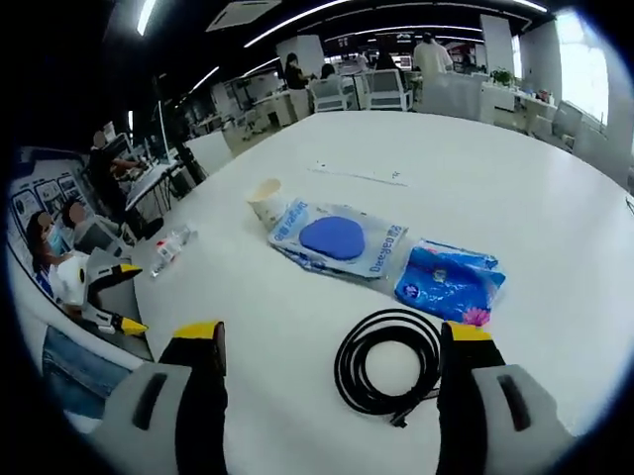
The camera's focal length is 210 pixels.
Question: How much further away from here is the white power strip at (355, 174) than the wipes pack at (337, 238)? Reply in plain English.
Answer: By about 0.156 m.

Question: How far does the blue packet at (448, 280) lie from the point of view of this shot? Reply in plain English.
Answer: 0.225 m or so.

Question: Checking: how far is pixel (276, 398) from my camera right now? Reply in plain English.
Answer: Its depth is about 0.178 m.

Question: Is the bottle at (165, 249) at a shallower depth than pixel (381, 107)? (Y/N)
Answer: Y

